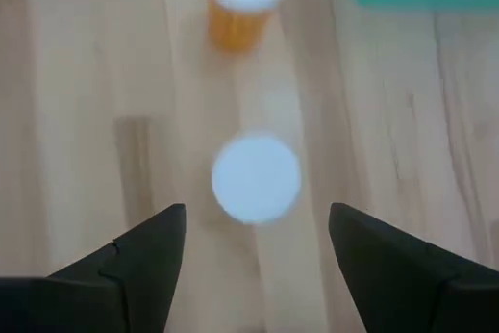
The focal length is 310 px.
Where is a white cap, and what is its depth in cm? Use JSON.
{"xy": [257, 168], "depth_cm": 16.2}
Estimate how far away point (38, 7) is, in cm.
22.0
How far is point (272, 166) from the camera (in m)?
0.162
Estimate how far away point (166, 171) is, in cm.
22.2
